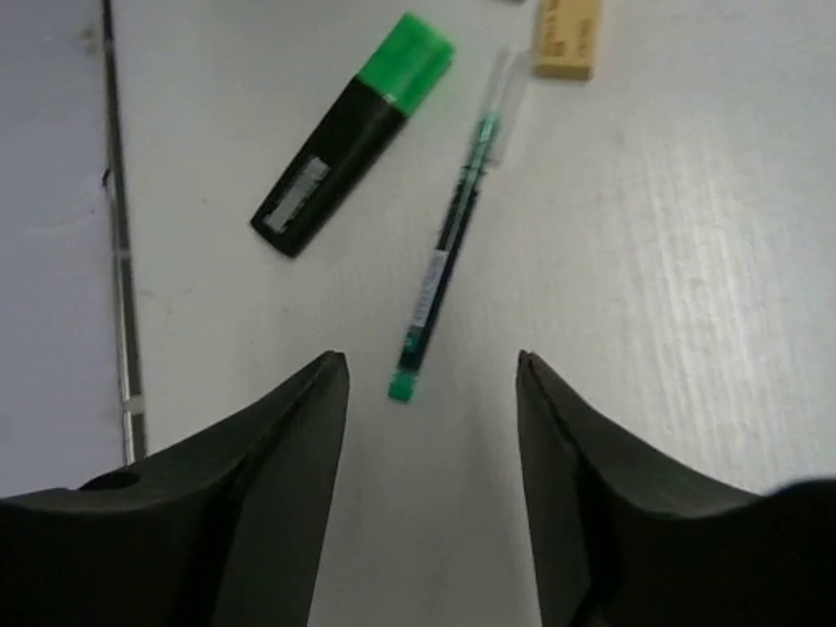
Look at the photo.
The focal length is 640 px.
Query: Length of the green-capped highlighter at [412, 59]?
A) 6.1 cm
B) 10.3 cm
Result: B
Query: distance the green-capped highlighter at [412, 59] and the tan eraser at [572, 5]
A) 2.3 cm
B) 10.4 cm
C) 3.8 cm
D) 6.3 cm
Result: D
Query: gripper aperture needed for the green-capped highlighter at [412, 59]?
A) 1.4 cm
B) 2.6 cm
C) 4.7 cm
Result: B
